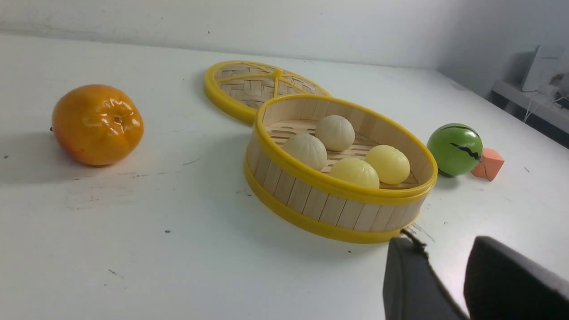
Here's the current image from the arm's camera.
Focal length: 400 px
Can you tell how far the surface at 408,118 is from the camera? Approximately 792 mm.
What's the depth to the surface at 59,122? Approximately 381 mm.
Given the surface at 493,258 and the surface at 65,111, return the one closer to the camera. The surface at 493,258.
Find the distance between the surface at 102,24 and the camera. Approximately 697 mm.
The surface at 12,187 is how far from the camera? Approximately 363 mm.
